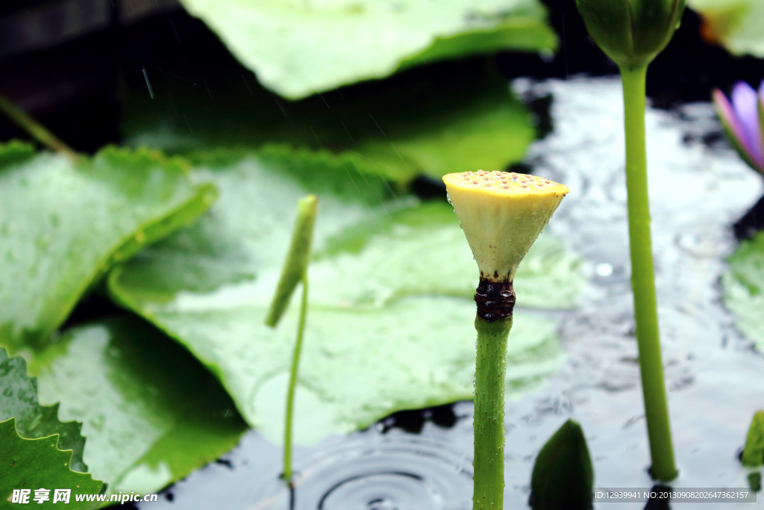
What's the actual width across the green stem with spines at [644, 276]? -> Maybe 0.9 centimetres.
What's the actual width across the yellow lotus seed pod at [501, 216]? -> Maybe 3.6 centimetres.
Between the yellow lotus seed pod at [501, 216] and the green stalk in water at [281, 303], what's closest to the camera? -> That would be the yellow lotus seed pod.
How long is the green stem with spines at [644, 276] at its longest point? -> I'd guess 17.4 centimetres.
Determine the length of the green stalk in water at [281, 303]. -> It's 13.5 centimetres long.
Roughly how far is the green stalk in water at [281, 303] from the yellow lotus seed pod at [501, 216] in the actual scene? -> Estimated: 18.4 centimetres.
